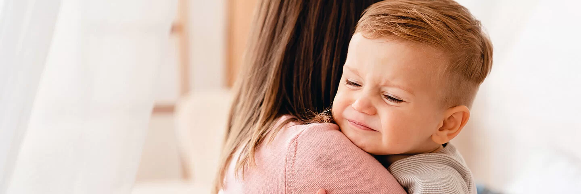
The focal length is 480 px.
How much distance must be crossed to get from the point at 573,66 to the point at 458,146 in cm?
57

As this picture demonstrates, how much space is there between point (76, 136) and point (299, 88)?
355 millimetres

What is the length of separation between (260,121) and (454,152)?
314mm

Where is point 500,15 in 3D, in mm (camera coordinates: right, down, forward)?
(555, -214, 1269)

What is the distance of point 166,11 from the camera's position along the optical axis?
0.76 m

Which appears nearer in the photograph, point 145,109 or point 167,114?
point 145,109

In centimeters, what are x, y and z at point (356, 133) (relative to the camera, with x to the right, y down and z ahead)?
(9, 5, 68)

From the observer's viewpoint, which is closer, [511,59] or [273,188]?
[273,188]

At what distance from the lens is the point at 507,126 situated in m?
1.38

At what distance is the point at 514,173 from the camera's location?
136 cm

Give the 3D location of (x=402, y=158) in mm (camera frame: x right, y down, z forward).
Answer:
(168, 92, 720)

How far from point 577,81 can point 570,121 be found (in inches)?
4.0

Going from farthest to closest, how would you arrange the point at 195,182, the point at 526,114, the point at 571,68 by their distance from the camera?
1. the point at 195,182
2. the point at 526,114
3. the point at 571,68

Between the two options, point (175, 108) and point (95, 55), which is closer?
point (95, 55)

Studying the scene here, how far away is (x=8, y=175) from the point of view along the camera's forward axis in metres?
0.62

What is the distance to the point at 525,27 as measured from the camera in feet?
4.03

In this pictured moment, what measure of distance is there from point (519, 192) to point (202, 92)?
152 cm

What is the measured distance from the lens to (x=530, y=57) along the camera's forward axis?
1.22 metres

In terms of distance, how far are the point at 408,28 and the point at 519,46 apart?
771mm

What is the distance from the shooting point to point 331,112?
29.9 inches

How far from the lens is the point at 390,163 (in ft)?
2.41

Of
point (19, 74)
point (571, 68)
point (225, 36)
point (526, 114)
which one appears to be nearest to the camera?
point (19, 74)

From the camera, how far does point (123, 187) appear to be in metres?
0.78
